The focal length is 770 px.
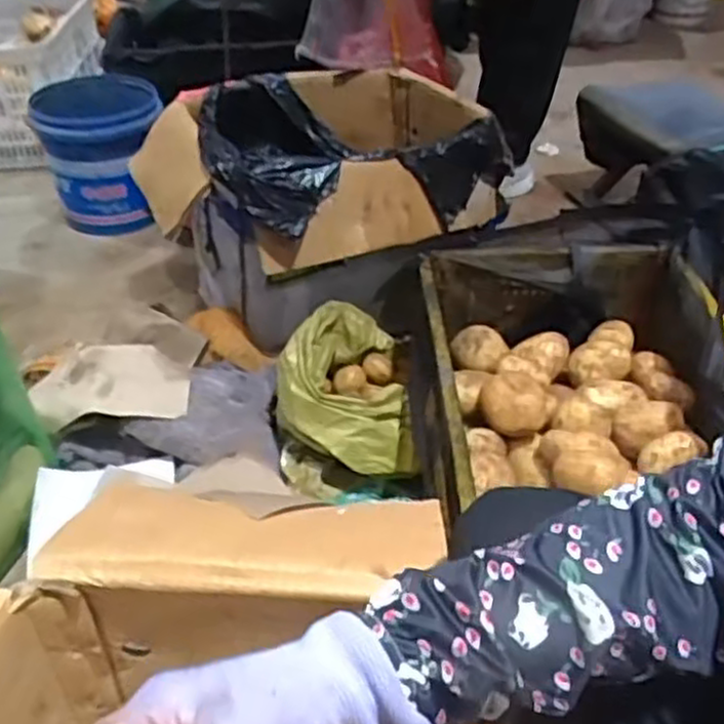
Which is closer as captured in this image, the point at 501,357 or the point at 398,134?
the point at 501,357

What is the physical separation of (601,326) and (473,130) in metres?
0.35

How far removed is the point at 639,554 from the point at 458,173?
881 mm

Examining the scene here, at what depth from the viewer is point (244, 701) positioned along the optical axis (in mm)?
303

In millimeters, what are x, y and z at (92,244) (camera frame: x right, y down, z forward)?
(-562, -245, 1597)

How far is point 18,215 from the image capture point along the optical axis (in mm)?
1659

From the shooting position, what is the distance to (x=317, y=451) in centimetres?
100.3

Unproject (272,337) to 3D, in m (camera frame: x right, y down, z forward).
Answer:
(-0.147, -0.039, 1.251)

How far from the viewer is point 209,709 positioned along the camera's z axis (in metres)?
0.30

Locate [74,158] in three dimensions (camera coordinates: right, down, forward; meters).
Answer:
(-0.565, -0.400, 1.502)

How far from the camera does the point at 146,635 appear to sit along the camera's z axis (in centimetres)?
56.4

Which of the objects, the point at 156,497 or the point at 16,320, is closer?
the point at 156,497

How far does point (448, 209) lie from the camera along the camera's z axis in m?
1.14

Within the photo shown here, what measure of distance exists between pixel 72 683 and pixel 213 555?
177 mm

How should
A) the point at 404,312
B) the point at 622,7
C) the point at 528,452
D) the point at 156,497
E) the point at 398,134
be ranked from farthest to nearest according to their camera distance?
the point at 622,7, the point at 398,134, the point at 404,312, the point at 528,452, the point at 156,497

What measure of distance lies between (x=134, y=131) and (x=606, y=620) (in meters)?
1.39

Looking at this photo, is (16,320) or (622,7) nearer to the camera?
(16,320)

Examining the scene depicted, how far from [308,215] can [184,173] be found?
193mm

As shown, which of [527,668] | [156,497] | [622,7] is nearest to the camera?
[527,668]

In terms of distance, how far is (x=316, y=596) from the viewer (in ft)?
1.67

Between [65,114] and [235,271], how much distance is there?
24.51 inches

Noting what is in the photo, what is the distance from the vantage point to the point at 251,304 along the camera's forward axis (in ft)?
3.97

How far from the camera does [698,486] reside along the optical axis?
0.37 metres
